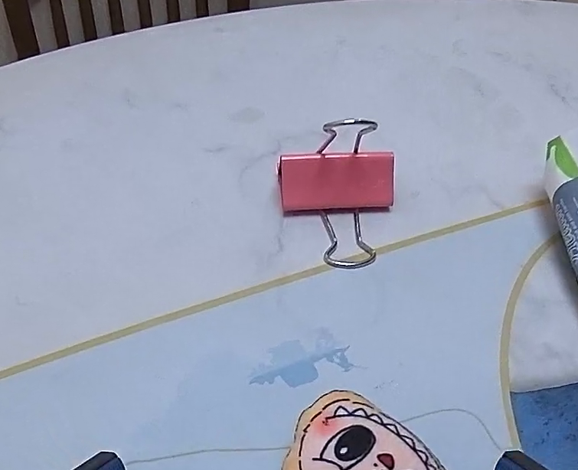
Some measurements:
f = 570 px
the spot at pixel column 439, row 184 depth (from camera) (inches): 10.9
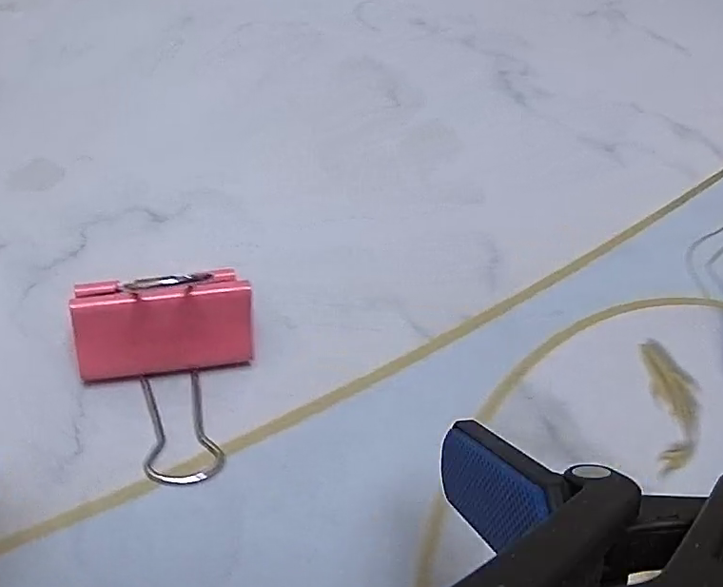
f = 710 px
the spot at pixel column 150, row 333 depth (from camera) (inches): 7.3
